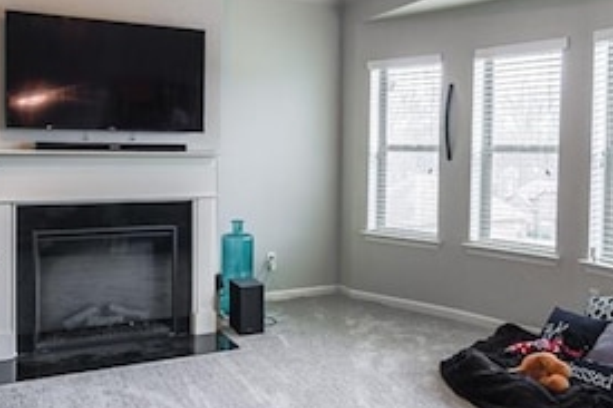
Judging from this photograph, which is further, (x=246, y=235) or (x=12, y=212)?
(x=246, y=235)

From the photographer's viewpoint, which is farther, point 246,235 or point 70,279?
point 246,235

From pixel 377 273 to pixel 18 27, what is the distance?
132 inches

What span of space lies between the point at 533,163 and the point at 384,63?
1579mm

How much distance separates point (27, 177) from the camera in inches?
156

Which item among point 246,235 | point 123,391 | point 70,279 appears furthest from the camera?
point 246,235

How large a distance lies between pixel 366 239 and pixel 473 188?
1144mm

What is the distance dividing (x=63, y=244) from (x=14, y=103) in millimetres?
956

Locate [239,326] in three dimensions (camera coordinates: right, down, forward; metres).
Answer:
(-0.47, 0.87, 4.56)

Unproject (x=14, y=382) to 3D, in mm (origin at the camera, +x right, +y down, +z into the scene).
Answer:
(-1638, 993, 3647)

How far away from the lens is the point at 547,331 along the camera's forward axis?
391 cm

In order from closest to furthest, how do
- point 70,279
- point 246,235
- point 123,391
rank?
point 123,391
point 70,279
point 246,235

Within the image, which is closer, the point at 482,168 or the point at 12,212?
the point at 12,212

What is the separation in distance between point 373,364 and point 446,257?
138 centimetres

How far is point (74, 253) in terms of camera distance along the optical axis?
13.9ft

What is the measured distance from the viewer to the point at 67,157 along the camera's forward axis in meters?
4.04

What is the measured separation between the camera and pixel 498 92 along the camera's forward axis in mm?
4615

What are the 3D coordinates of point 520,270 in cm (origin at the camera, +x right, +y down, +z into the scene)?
(155, 47, 448)

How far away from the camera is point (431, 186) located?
5.10 meters

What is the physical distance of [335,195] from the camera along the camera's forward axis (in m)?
5.73

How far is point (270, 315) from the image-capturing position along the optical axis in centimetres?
502

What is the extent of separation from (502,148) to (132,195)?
2695 mm

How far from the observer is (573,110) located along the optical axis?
4.12 meters
